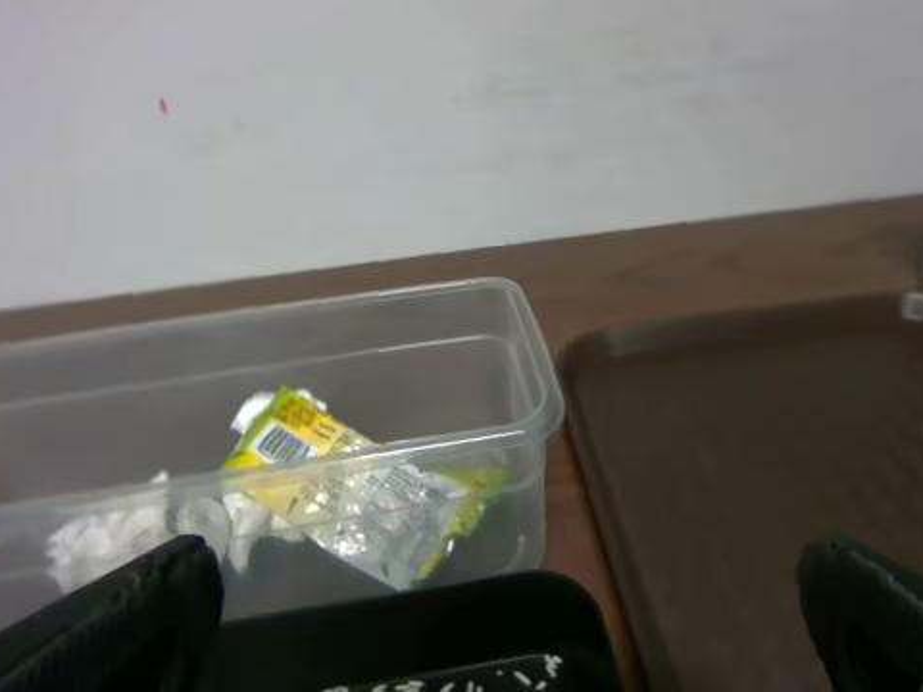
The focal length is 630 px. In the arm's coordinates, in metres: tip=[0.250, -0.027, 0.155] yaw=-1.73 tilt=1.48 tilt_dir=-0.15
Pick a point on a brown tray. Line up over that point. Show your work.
Brown tray: pixel (810, 443)
Where the gripper would land: below the image
Gap right in the image: about 0.160 m
Gap up in the image: about 0.209 m
Image right, in the arm's axes = (cos(yaw), sin(yaw)) = (cos(-1.73), sin(-1.73)) = (-0.159, -0.987)
Image up, in the arm's axes = (-sin(yaw), cos(yaw)) = (0.987, -0.159)
Move = gap right * image right + gap up * image up = 0.160 * (-0.159, -0.987) + 0.209 * (0.987, -0.159) = (0.181, -0.191) m
Target = tip + move = (0.250, -0.027) + (0.181, -0.191) = (0.431, -0.218) m
Length of the move = sqrt(0.181^2 + (-0.191)^2) = 0.263 m
Lined up already (within 0.02 m)? 0.263 >= 0.02, so no
